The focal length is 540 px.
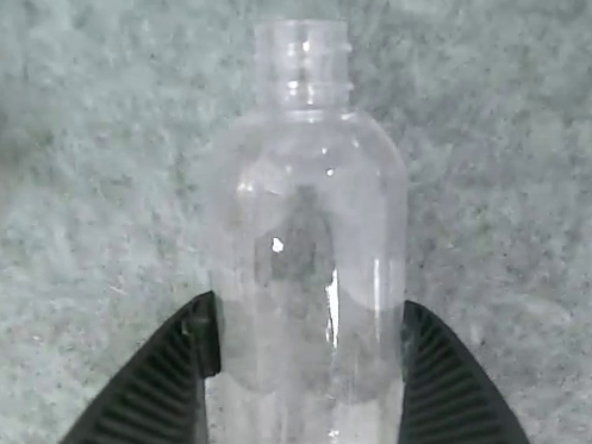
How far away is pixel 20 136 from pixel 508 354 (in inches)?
5.09

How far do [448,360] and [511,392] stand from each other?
0.046 m

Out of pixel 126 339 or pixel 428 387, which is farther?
pixel 126 339

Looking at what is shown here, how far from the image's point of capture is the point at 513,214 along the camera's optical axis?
0.415ft

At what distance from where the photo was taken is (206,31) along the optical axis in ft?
0.388

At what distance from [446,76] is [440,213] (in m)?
0.032

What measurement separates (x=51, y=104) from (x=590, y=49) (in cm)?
12.0

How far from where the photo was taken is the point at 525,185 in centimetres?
12.4

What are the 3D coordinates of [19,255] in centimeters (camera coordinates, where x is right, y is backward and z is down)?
(-6.7, -13.6, 0.8)

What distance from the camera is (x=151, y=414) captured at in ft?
0.311

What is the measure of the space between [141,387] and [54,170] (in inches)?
2.27

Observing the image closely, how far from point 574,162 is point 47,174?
4.83 inches

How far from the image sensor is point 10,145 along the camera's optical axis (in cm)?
12.7

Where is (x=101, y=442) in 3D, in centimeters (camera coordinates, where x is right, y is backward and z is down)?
(-3.0, -8.7, 3.5)

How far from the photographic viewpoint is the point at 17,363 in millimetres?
144

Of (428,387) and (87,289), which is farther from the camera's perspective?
(87,289)

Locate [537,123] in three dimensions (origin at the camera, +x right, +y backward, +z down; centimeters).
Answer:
(5.6, -12.1, -2.3)

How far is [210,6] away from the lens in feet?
0.384

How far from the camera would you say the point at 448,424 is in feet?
0.297

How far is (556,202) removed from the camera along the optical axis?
0.125 meters
